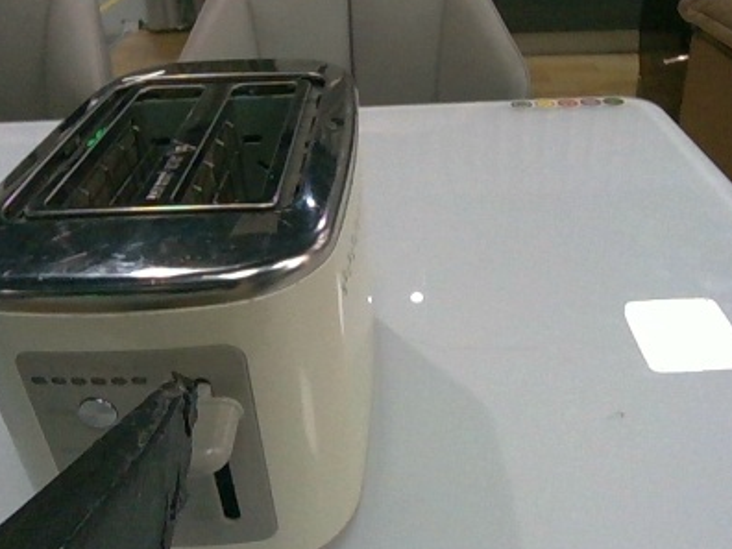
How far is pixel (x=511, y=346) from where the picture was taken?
I'd say 51.1 centimeters.
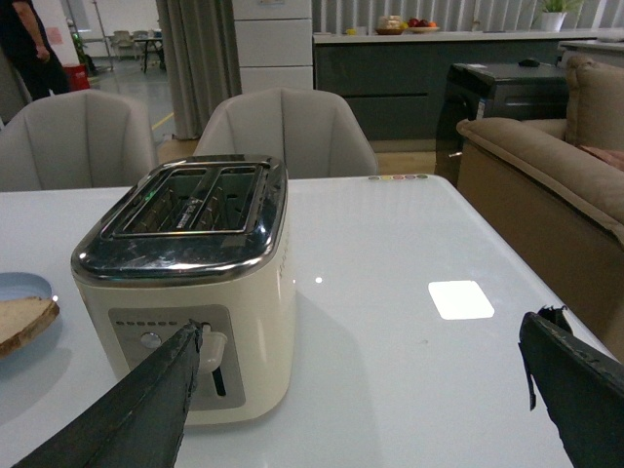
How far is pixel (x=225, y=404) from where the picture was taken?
I'd say 31.9 centimeters.
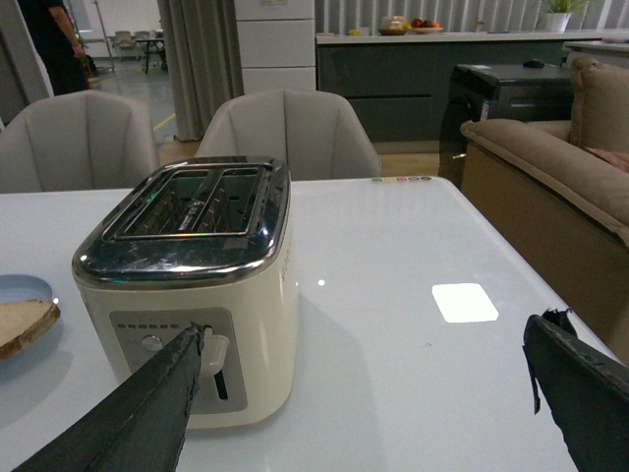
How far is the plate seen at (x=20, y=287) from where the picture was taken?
I'd say 54.3 centimeters.
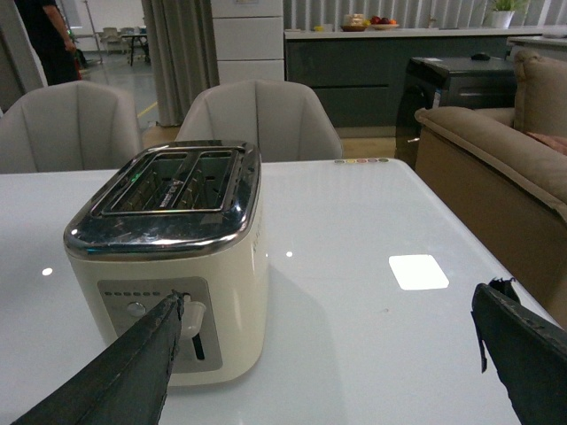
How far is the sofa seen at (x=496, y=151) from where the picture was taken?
I'd say 121.4 centimeters.
